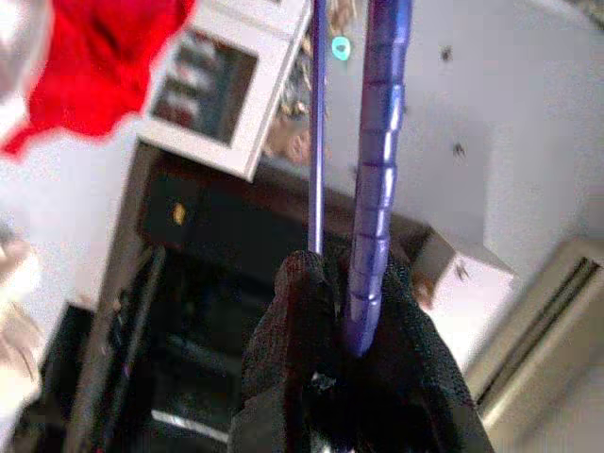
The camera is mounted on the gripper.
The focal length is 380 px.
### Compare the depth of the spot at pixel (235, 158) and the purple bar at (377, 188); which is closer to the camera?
the purple bar at (377, 188)

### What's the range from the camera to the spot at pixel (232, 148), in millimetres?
approx. 995 millimetres

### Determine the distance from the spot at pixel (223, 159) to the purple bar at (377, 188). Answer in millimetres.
approx. 985 millimetres

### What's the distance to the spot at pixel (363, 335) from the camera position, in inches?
approx. 2.5 inches

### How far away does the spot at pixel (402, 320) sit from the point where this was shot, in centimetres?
approx. 6.5 centimetres

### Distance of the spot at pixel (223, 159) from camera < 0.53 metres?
nope

